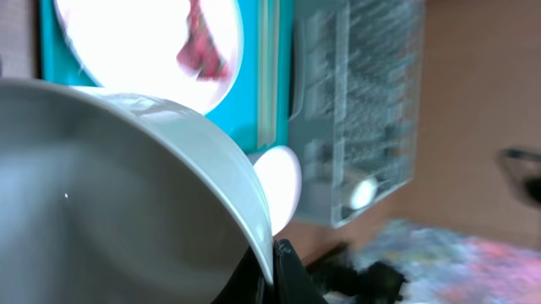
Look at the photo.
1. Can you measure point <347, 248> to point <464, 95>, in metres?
About 0.625m apart.
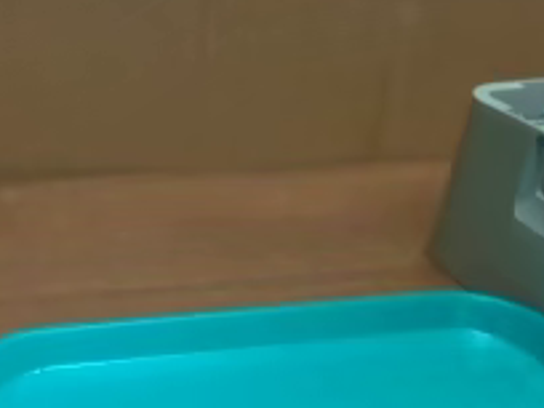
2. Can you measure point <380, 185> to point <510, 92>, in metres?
About 0.141m apart.
